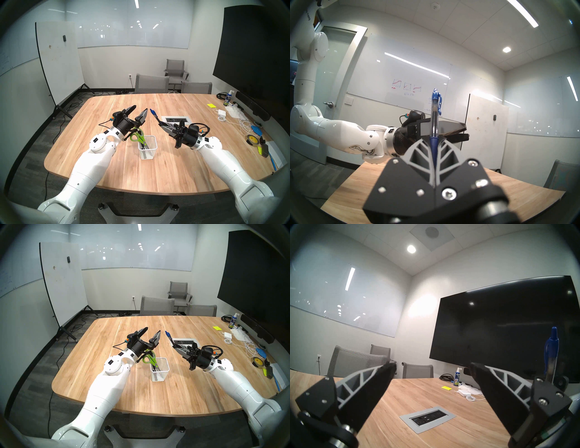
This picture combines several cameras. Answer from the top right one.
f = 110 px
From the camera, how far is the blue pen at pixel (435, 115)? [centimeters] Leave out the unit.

15.1

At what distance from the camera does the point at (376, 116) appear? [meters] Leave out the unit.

1.801

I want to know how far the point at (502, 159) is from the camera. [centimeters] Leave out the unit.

244.8

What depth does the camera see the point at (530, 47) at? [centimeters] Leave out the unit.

192.2

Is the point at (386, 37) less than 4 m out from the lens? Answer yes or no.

Yes

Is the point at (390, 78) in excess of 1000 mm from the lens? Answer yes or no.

Yes

